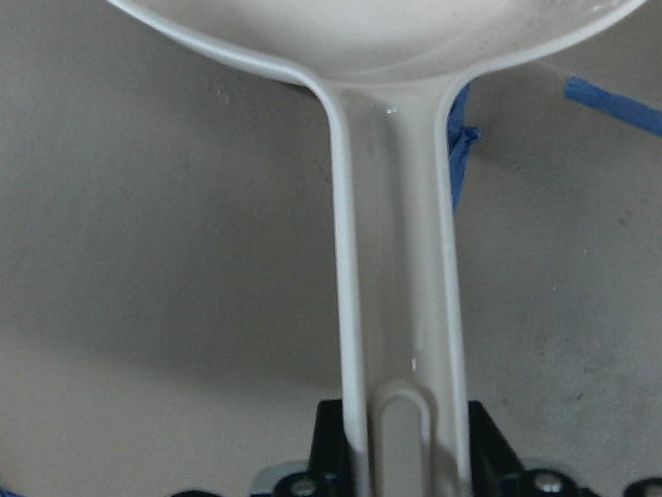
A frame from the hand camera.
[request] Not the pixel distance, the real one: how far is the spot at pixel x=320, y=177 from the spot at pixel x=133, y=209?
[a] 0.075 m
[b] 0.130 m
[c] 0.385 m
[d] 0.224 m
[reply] [a]
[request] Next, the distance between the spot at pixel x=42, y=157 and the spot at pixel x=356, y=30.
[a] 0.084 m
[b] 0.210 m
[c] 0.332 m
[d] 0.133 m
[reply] [d]
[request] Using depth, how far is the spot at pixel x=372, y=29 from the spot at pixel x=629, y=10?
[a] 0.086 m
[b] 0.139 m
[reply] [a]
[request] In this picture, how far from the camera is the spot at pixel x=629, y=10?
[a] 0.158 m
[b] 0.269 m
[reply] [a]
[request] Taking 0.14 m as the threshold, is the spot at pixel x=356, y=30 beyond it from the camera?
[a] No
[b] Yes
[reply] [b]
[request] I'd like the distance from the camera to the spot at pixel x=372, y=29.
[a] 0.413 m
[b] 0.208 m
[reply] [b]
